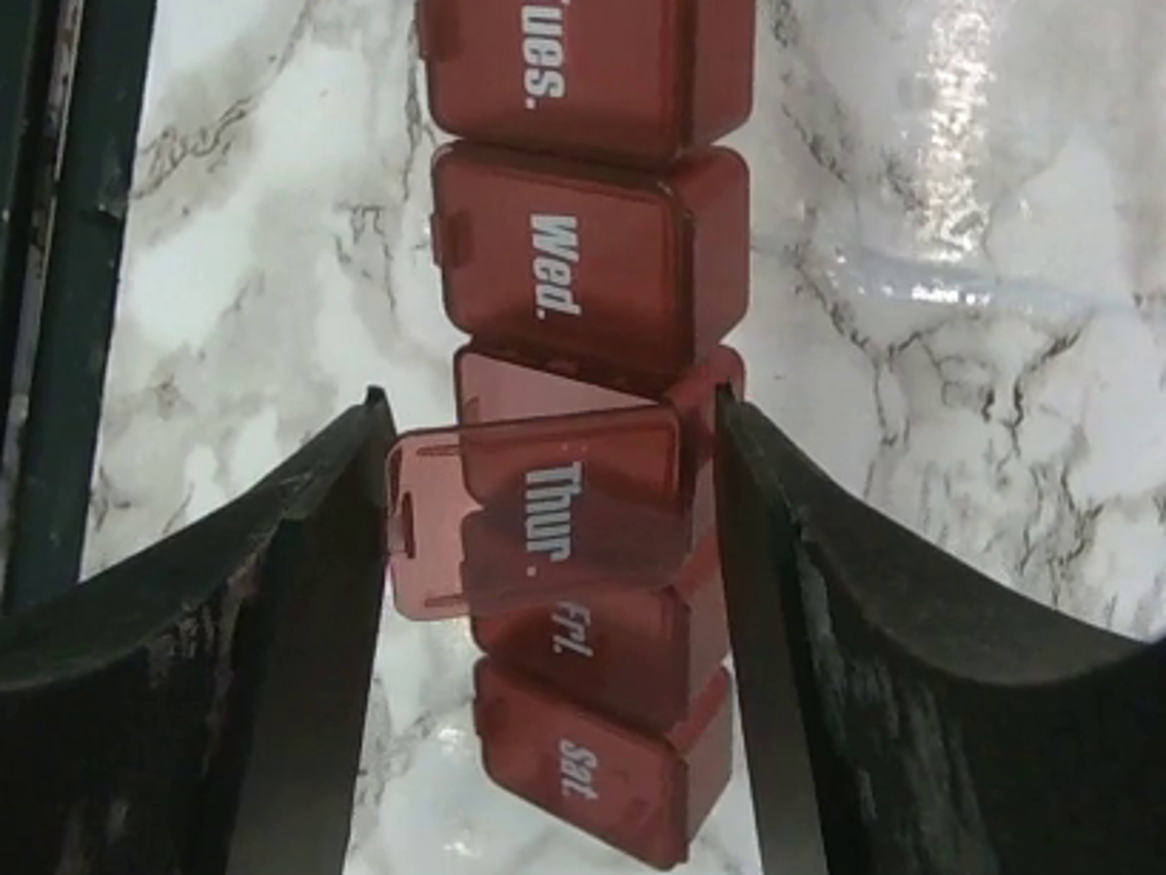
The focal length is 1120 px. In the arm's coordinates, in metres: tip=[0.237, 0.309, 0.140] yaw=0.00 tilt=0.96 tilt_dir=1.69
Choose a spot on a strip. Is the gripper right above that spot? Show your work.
Strip: at (583, 52)
Where the gripper would land: (552, 433)
Gap right in the image ~ 0.009 m
Gap up in the image ~ 0.045 m
Image right, in the arm's axes = (cos(yaw), sin(yaw)) = (cos(0.00), sin(0.00)) = (1.000, 0.000)
Image up, in the arm's axes = (-sin(yaw), cos(yaw)) = (0.000, 1.000)
Move = gap right * image right + gap up * image up = 0.009 * (1.000, 0.000) + 0.045 * (0.000, 1.000) = (0.009, 0.045) m
Goal = tip + move = (0.237, 0.309) + (0.009, 0.045) = (0.246, 0.354) m
Length of the move = sqrt(0.009**2 + 0.045**2) = 0.046 m
Lined up (within 0.02 m)? 0.046 >= 0.02, so no
